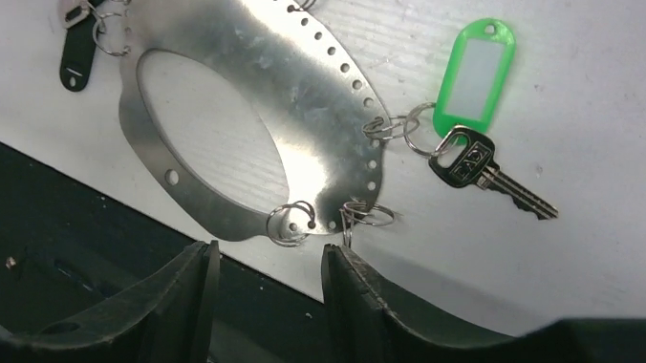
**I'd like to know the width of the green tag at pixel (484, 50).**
around 2.1 centimetres

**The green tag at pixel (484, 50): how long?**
around 4.0 centimetres

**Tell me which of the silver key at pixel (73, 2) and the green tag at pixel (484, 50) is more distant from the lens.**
the silver key

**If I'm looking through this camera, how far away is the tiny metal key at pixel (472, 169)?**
around 17.0 centimetres

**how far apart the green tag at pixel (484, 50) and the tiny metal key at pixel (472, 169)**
around 4.7 centimetres

